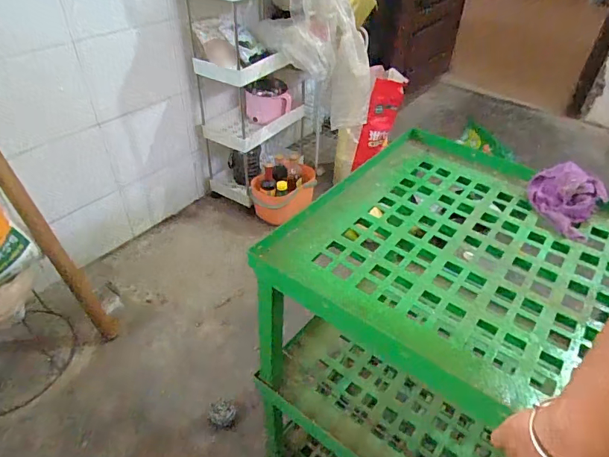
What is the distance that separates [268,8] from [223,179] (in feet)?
2.202

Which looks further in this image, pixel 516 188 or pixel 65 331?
pixel 65 331

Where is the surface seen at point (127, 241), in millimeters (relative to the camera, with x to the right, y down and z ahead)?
(-679, 51, 1637)

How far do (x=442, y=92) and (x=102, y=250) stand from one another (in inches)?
84.90

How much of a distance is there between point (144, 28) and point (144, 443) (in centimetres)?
117.5

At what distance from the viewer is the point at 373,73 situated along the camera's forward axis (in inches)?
62.57

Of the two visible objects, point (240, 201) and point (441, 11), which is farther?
point (441, 11)

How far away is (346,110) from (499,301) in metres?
1.200

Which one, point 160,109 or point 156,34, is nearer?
point 156,34

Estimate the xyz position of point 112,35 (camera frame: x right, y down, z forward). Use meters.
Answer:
(-0.576, -0.578, 1.274)

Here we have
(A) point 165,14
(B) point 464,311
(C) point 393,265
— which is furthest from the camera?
(A) point 165,14

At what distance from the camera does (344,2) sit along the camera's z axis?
1.557m

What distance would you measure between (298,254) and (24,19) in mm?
1100

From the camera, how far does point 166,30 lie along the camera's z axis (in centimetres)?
133.0

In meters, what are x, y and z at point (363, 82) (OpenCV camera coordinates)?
(0.218, -0.541, 1.578)

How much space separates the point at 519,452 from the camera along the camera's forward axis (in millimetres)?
404

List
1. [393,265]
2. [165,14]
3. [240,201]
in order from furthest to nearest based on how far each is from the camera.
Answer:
[240,201]
[165,14]
[393,265]

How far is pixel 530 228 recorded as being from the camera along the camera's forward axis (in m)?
0.687

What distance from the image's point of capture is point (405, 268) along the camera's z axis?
2.019 ft

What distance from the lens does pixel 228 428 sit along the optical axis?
3.616ft

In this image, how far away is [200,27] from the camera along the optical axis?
142.3 cm

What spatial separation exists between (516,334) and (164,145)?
1.399m

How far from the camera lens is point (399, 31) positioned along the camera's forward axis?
2.212 metres
